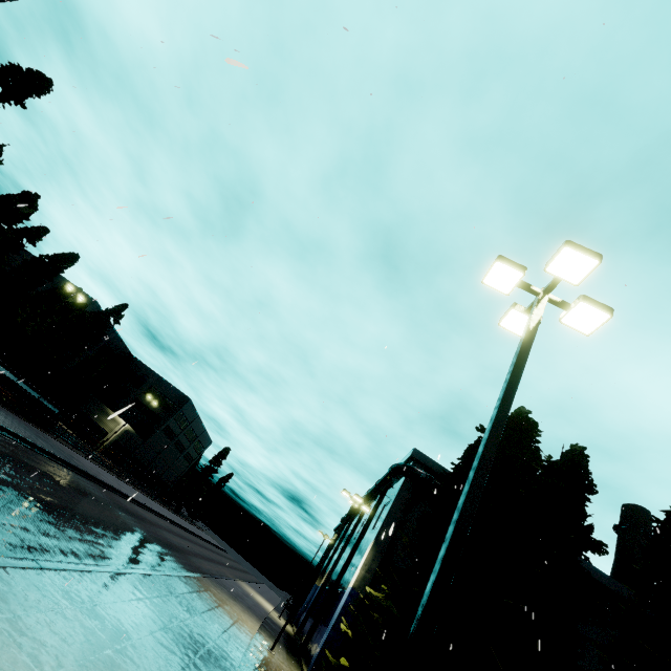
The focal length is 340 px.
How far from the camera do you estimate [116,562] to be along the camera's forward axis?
13.4 meters

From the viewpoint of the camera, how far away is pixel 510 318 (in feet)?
25.8

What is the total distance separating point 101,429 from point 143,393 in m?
12.5

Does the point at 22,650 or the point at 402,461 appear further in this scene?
the point at 402,461

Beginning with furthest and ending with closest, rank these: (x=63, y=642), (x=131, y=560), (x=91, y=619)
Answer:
1. (x=131, y=560)
2. (x=91, y=619)
3. (x=63, y=642)

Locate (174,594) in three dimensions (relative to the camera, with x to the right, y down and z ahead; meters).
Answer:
(-6.81, 10.97, 14.19)

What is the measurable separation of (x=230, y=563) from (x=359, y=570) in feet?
157

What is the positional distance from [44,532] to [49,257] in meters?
45.1

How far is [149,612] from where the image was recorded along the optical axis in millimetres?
10344

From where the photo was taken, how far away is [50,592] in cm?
716

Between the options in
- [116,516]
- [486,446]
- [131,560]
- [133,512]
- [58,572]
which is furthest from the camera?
[133,512]

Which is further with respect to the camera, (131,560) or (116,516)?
(116,516)

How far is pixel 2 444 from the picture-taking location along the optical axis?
16078 millimetres

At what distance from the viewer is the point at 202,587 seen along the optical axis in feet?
66.2

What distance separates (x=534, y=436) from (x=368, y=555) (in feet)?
47.7

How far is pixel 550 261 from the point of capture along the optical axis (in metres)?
6.53

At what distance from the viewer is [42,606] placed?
6520mm

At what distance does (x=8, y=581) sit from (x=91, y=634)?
198cm

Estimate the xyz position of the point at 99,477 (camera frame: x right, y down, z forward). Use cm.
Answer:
(-1980, 1190, 2809)

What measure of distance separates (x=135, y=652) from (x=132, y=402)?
63.3 meters

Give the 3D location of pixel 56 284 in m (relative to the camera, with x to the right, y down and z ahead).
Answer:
(-45.99, -8.37, 55.22)

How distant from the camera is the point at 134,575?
41.1ft

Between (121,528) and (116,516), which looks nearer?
(121,528)
